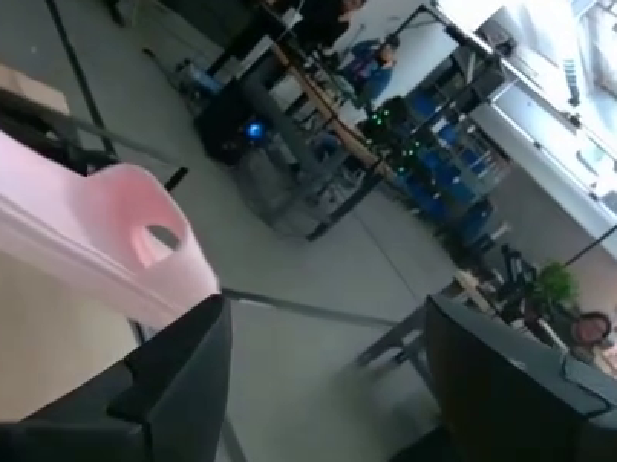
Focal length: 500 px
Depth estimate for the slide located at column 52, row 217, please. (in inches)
The camera is 9.3 inches from the slide located at column 52, row 217.
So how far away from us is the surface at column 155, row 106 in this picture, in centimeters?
About 352.9 centimeters.
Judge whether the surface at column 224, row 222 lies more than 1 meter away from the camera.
Yes
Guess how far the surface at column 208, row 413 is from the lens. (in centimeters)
8.5 centimeters, roughly.
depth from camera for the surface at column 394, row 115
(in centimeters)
I'd say 352.7 centimeters.
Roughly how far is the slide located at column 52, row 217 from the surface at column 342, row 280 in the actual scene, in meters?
3.577 meters
